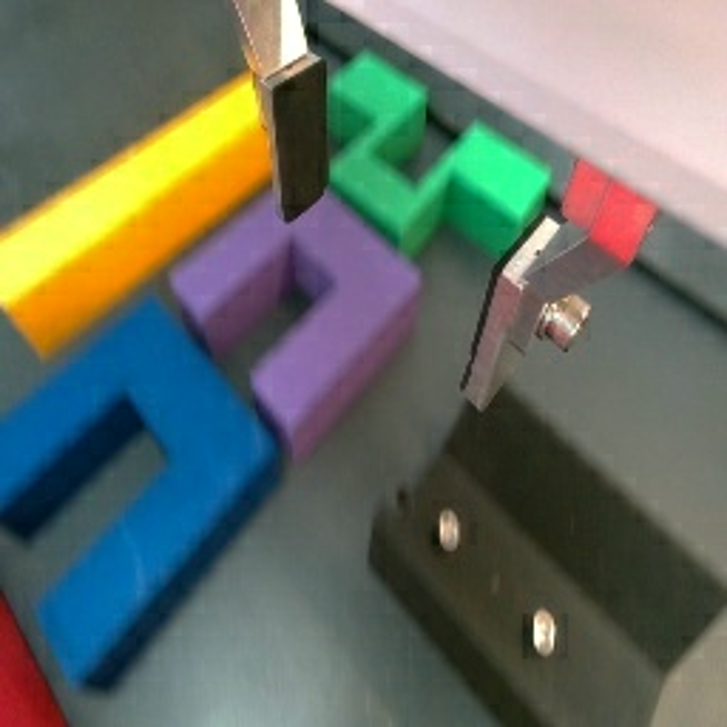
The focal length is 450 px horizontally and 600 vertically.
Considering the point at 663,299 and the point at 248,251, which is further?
the point at 663,299

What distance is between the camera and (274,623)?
0.199 meters

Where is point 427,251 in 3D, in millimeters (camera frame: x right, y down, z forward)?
(48, -58, 298)

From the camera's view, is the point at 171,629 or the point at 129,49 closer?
the point at 171,629

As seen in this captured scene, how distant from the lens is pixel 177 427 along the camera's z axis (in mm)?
204

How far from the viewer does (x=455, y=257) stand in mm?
296

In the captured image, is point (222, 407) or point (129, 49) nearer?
point (222, 407)

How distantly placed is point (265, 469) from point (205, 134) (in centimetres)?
17.5

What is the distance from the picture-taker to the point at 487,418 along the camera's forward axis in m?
0.217

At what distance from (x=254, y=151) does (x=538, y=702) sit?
280 millimetres

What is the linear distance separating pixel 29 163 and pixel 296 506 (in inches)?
9.70

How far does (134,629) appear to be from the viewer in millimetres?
176

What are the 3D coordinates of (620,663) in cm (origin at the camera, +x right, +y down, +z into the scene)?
(11.4, 9.6, 19.0)

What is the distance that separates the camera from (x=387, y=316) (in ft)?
0.775

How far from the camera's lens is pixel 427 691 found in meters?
0.189

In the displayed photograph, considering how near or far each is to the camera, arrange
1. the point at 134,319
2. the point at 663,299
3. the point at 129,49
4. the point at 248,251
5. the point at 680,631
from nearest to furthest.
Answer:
the point at 680,631 → the point at 134,319 → the point at 248,251 → the point at 663,299 → the point at 129,49

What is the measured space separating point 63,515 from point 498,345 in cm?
21.3

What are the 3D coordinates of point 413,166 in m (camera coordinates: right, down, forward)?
(0.044, -0.113, 0.335)

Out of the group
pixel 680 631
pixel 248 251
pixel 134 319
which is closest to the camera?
pixel 680 631

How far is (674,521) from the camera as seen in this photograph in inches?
8.83

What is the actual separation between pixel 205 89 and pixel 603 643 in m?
0.374

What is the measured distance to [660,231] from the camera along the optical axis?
286 millimetres

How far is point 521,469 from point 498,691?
7.6 centimetres
